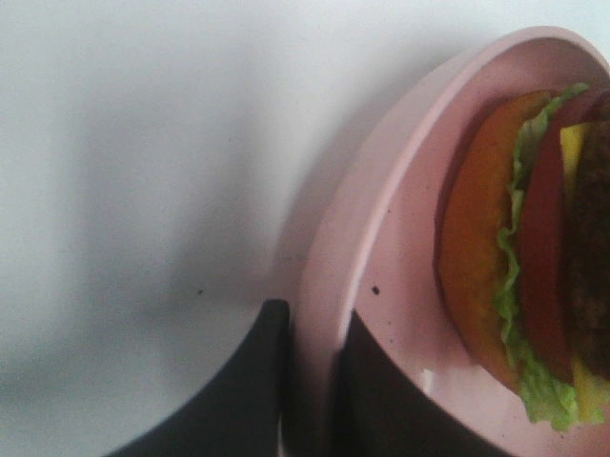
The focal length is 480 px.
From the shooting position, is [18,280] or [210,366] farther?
[210,366]

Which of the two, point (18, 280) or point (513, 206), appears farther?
point (513, 206)

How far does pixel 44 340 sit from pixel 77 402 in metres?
0.015

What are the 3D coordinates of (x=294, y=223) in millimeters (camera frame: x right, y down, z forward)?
(-3, 3, 121)

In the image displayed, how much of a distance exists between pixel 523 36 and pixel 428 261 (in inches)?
2.53

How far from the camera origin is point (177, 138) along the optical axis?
0.340 ft

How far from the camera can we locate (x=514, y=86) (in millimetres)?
143

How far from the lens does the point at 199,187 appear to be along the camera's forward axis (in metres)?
0.106

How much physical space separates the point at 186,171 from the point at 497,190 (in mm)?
85

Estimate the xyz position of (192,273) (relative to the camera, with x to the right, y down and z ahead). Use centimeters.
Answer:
(-2.5, 1.4, 10.7)

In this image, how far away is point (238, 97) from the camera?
0.364 feet

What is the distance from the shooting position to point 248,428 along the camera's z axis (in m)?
0.067

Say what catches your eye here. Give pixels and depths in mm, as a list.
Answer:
- burger [534, 258]: 125 mm
- pink plate [329, 285]: 91 mm

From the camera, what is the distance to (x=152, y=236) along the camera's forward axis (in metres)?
0.102

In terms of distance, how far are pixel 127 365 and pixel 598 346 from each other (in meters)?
0.110

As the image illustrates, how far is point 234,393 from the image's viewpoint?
0.255ft

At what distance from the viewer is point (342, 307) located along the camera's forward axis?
0.287 ft

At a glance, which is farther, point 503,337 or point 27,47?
point 503,337
